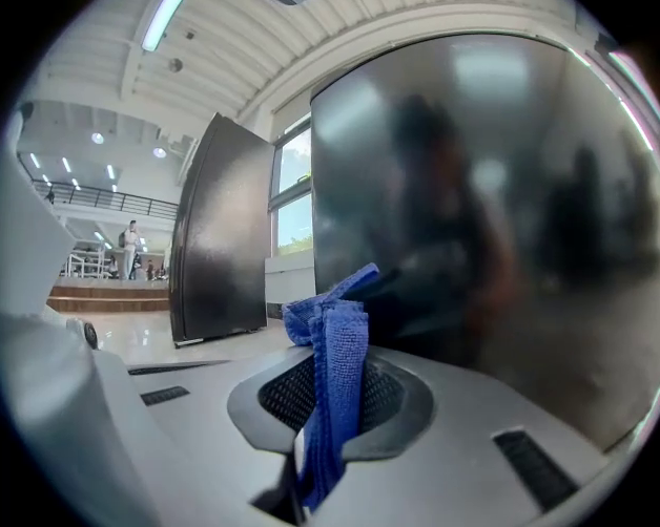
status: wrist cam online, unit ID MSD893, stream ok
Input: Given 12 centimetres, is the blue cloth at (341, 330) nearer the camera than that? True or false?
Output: true
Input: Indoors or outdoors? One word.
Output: Indoors
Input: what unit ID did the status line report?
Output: MSD893
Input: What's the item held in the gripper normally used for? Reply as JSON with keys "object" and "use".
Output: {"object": "cloth", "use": "wiping and cleaning surfaces"}
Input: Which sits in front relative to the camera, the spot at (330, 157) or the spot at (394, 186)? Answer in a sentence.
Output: The spot at (394, 186) is in front.
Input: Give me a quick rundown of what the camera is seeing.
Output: A blue cloth is held in the gripper, right in front of a large glossy dark panel with blurry reflections in it. To the left there's another tall dark cabinet-like unit by a window, and further back a raised area with steps and a person standing on it. The space is a big bright hall with a white ceiling and strip lights.
